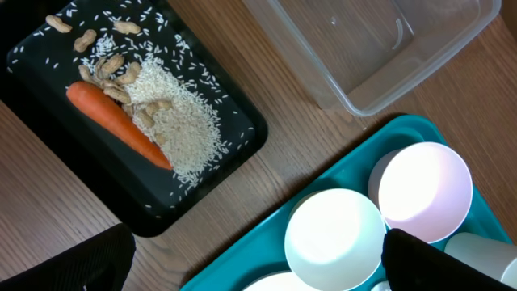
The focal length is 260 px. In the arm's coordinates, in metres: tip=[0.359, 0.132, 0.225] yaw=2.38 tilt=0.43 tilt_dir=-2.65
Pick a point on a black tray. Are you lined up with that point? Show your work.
Black tray: pixel (133, 186)
Where the gripper would land: (232, 165)
Offset right in the image ≈ -0.115 m
Offset up in the image ≈ -0.026 m
Image right, in the arm's axes = (cos(yaw), sin(yaw)) = (cos(2.38), sin(2.38)) = (-0.724, 0.690)
Image up, in the arm's axes = (-sin(yaw), cos(yaw)) = (-0.690, -0.724)
Move = offset right · image right + offset up · image up = -0.115 · (-0.724, 0.690) + (-0.026) · (-0.690, -0.724) = (0.101, -0.061) m
New position = tip + move = (0.359, 0.132) + (0.101, -0.061) = (0.460, 0.071) m
Length of the move = √(0.101² + (-0.061)²) = 0.118 m
Lined up (within 0.02 m)? 0.118 ≥ 0.02, so no
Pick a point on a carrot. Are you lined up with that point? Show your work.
Carrot: pixel (89, 98)
Where the gripper would land: (232, 165)
Offset right in the image ≈ -0.151 m
Offset up in the image ≈ 0.073 m
Image right, in the arm's axes = (cos(yaw), sin(yaw)) = (cos(2.38), sin(2.38)) = (-0.724, 0.690)
Image up, in the arm's axes = (-sin(yaw), cos(yaw)) = (-0.690, -0.724)
Move = offset right · image right + offset up · image up = -0.151 · (-0.724, 0.690) + 0.073 · (-0.690, -0.724) = (0.059, -0.157) m
New position = tip + move = (0.359, 0.132) + (0.059, -0.157) = (0.418, -0.025) m
Length of the move = √(0.059² + (-0.157)²) = 0.168 m
Lined up (within 0.02 m)? 0.168 ≥ 0.02, so no
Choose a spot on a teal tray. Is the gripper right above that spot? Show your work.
Teal tray: pixel (254, 258)
Where the gripper would land: (232, 165)
Offset right in the image ≈ 0.029 m
Offset up in the image ≈ -0.119 m
Image right, in the arm's axes = (cos(yaw), sin(yaw)) = (cos(2.38), sin(2.38)) = (-0.724, 0.690)
Image up, in the arm's axes = (-sin(yaw), cos(yaw)) = (-0.690, -0.724)
Move = offset right · image right + offset up · image up = 0.029 · (-0.724, 0.690) + (-0.119) · (-0.690, -0.724) = (0.061, 0.106) m
New position = tip + move = (0.359, 0.132) + (0.061, 0.106) = (0.420, 0.238) m
Length of the move = √(0.061² + 0.106²) = 0.122 m
Lined up (within 0.02 m)? 0.122 ≥ 0.02, so no
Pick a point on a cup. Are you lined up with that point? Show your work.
Cup: pixel (421, 179)
Where the gripper would land: (232, 165)
Offset right in the image ≈ 0.239 m
Offset up in the image ≈ -0.016 m
Image right, in the arm's axes = (cos(yaw), sin(yaw)) = (cos(2.38), sin(2.38)) = (-0.724, 0.690)
Image up, in the arm's axes = (-sin(yaw), cos(yaw)) = (-0.690, -0.724)
Move = offset right · image right + offset up · image up = 0.239 · (-0.724, 0.690) + (-0.016) · (-0.690, -0.724) = (-0.162, 0.176) m
New position = tip + move = (0.359, 0.132) + (-0.162, 0.176) = (0.197, 0.308) m
Length of the move = √((-0.162)² + 0.176²) = 0.239 m
Lined up (within 0.02 m)? 0.239 ≥ 0.02, so no
